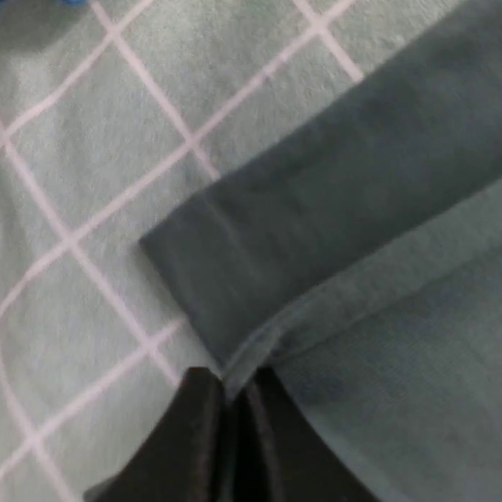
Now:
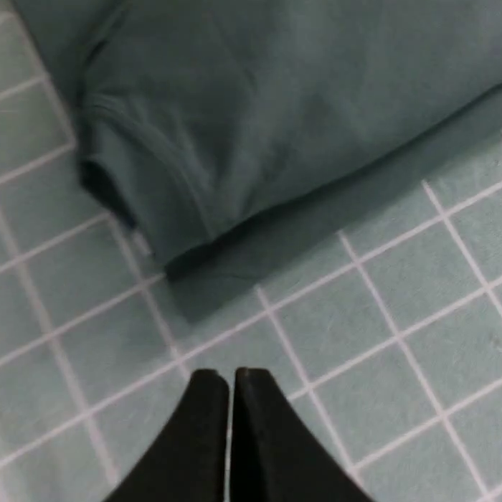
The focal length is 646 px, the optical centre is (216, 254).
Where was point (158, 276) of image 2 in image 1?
out of view
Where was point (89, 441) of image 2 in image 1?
out of view
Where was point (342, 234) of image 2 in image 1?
out of view
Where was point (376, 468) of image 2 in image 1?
out of view
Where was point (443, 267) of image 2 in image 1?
out of view
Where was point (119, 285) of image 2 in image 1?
out of view
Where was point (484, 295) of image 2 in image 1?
out of view
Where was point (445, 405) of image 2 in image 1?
out of view
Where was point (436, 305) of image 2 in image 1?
out of view
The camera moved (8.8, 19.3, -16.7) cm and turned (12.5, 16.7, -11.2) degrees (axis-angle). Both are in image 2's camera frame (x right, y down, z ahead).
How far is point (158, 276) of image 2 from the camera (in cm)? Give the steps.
Same point in image 1: out of view, so can't triangulate
Depth by eye ~ 31.3 cm
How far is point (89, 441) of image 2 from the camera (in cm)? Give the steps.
Same point in image 1: out of view, so can't triangulate
Depth by eye ~ 29.5 cm
